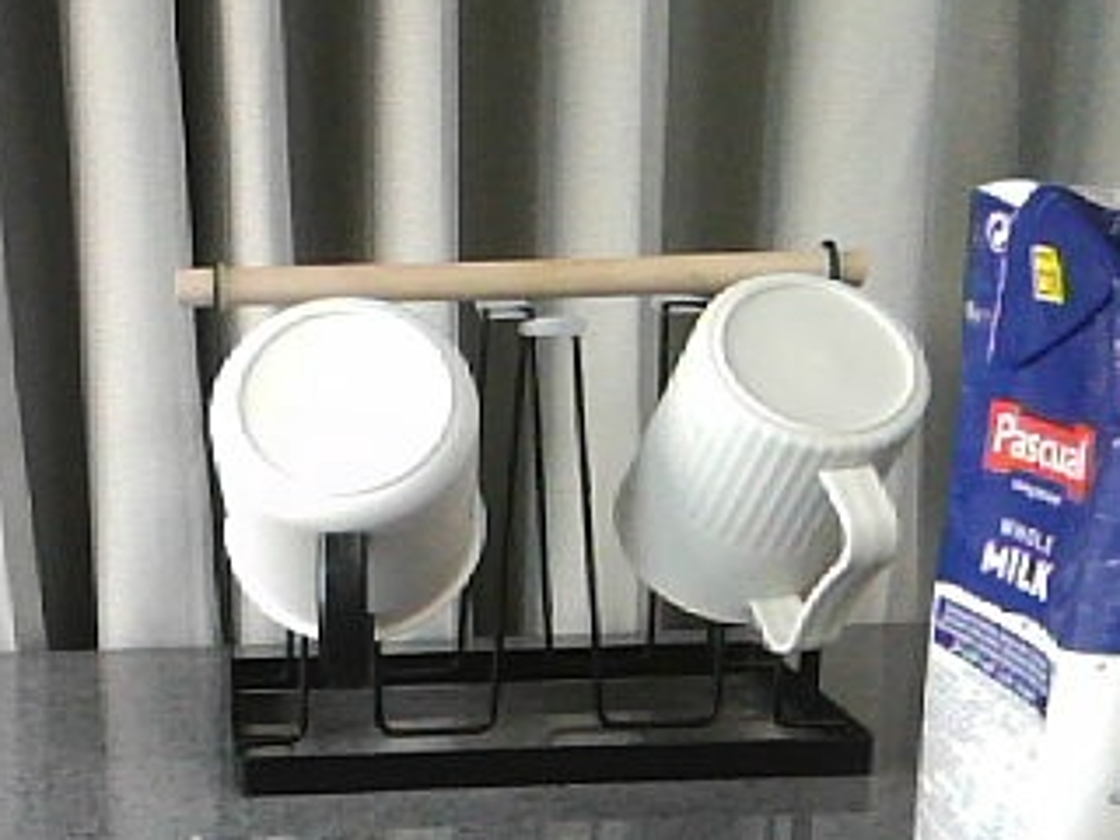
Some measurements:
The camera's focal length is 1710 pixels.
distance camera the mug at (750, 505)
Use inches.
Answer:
~22 inches
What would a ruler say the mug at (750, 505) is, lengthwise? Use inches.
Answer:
~5 inches
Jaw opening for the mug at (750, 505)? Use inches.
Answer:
~3 inches
